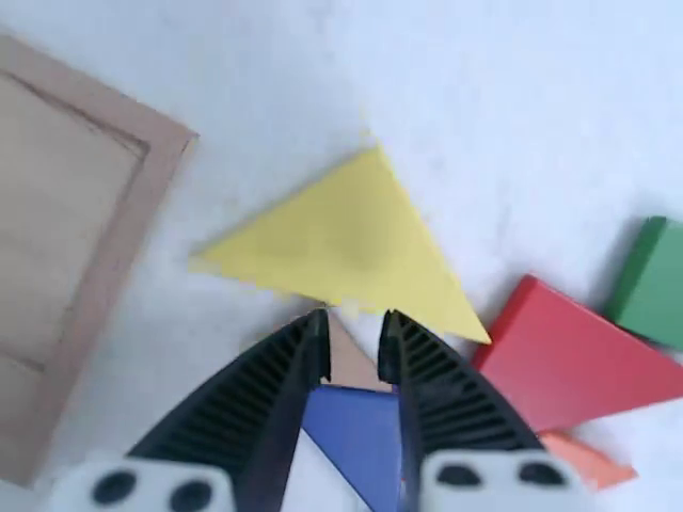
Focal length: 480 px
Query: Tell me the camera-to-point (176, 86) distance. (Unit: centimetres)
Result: 15.9
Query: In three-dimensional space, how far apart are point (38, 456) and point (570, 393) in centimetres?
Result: 19.0
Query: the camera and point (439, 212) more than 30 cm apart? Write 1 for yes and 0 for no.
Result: 0
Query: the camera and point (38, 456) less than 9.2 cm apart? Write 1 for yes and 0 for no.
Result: 0
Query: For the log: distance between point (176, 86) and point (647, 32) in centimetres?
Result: 15.6
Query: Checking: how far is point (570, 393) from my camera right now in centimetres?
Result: 17.0
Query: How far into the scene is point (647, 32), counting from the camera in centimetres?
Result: 16.0
